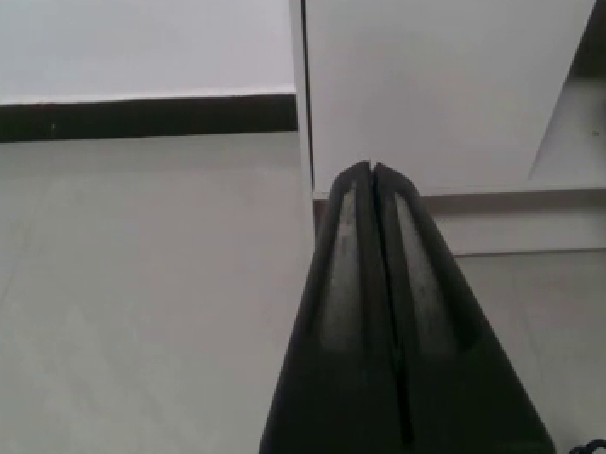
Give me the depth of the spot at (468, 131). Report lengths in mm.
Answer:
472 millimetres
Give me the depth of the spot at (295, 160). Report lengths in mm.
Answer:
718 millimetres
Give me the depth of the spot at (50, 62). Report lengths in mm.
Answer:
675 millimetres
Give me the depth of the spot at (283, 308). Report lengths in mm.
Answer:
601 millimetres
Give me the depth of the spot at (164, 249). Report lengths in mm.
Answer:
654 millimetres
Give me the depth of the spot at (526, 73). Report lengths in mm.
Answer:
425 millimetres
